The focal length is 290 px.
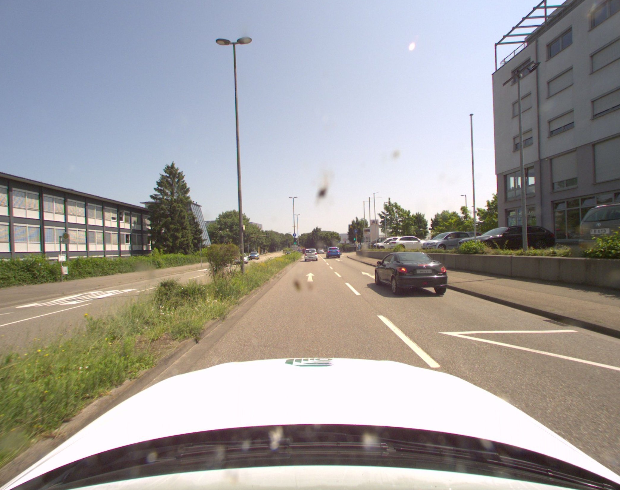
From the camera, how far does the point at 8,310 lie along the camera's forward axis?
9.42 meters

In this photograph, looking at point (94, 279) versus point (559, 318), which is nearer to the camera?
point (559, 318)

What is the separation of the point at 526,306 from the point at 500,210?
24.8 m

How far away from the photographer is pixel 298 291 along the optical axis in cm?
1038

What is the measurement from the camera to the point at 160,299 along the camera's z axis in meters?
6.57

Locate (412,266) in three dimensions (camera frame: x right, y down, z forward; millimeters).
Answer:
(3049, 647, 8698)

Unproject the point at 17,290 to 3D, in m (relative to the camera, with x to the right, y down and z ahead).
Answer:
(-14.64, 2.26, 14.15)

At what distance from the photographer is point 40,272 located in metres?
17.2

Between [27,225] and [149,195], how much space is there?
1982cm

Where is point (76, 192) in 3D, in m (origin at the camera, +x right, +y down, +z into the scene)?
(-29.21, -6.44, 35.70)

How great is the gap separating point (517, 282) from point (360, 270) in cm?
1001

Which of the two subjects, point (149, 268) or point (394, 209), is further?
point (394, 209)

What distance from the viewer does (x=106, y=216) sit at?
138 ft

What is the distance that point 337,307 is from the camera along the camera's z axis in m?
7.57

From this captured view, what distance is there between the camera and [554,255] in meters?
10.2

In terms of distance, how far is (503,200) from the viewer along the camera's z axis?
27.4 m

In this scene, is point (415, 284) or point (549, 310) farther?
point (415, 284)

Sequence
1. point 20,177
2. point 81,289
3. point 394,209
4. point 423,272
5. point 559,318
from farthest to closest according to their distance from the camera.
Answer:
point 394,209, point 20,177, point 81,289, point 423,272, point 559,318

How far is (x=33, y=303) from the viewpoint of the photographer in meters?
10.9

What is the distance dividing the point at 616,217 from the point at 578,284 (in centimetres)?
213

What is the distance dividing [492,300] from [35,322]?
1196 centimetres

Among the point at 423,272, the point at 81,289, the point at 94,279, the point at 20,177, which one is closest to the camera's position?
the point at 423,272

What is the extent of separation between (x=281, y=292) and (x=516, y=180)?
2602 centimetres
